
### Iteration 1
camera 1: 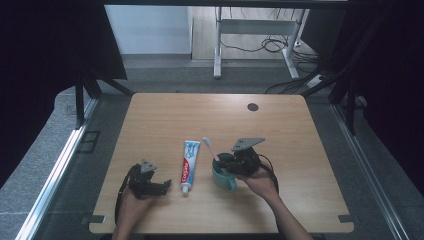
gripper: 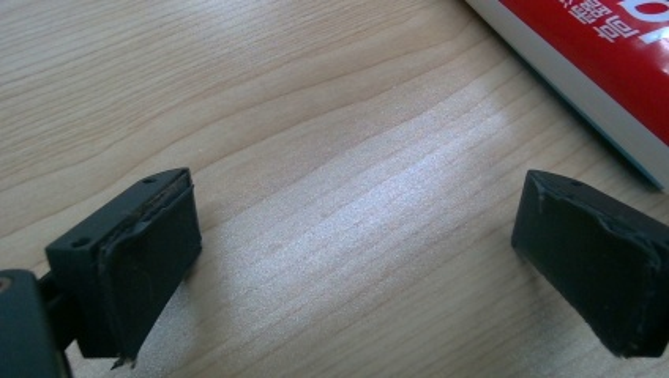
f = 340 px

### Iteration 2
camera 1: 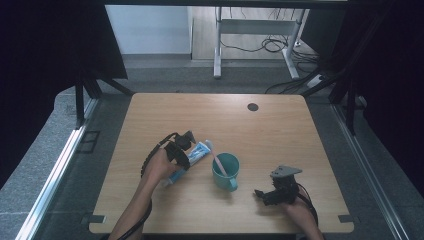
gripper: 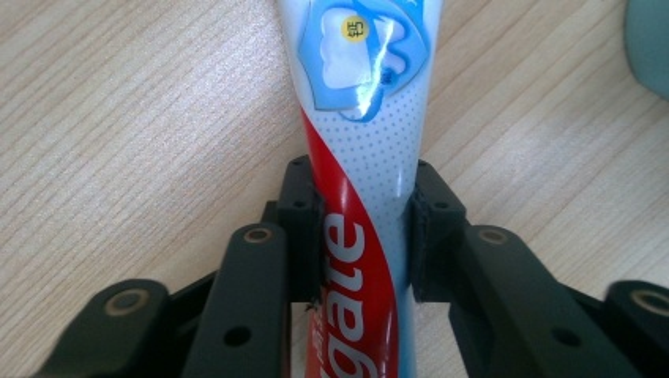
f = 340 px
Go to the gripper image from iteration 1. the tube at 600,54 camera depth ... 3.9 inches
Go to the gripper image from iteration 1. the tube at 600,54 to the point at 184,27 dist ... 5.6 inches
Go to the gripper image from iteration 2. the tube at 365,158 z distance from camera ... 3.1 inches
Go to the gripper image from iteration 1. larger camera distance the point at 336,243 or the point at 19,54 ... the point at 19,54
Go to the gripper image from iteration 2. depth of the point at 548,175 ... 4.9 inches
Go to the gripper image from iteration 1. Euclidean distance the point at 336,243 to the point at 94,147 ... 3.4 inches
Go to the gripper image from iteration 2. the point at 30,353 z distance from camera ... 4.5 inches
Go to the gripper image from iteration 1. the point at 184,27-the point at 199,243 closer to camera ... the point at 199,243
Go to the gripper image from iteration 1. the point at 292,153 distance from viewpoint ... 4.4 inches
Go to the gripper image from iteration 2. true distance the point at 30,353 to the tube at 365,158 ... 5.1 inches
